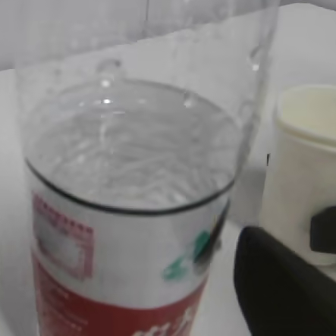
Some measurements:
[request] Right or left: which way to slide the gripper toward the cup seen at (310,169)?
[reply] right
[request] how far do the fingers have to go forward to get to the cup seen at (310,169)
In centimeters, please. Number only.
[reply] 7.2
